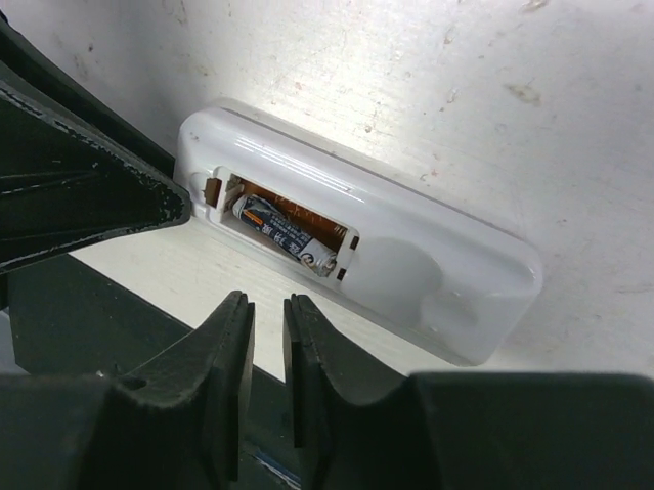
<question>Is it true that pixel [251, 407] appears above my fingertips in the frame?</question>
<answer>no</answer>
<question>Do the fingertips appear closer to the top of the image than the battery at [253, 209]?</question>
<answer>no</answer>
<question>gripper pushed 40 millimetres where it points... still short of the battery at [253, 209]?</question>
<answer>no</answer>
